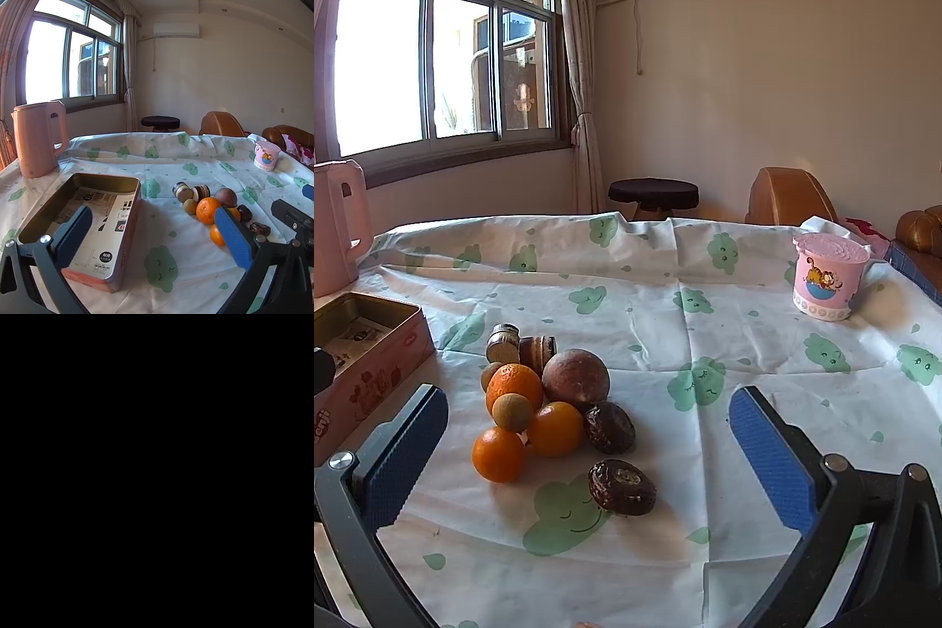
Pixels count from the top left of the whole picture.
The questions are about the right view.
Prompt: Which is nearer in depth, the round brown-purple fruit near (576, 379) or the pink cartoon cup near (828, 277)?
Response: I'd say the round brown-purple fruit.

Prompt: I need the width of the small tan longan near (513, 412).
Response: Around 2.6cm, I'd say.

Prompt: From where the camera stands, is the box near (357, 396) or the cloud-print cloth near (695, 340) closer?
Response: The box is closer.

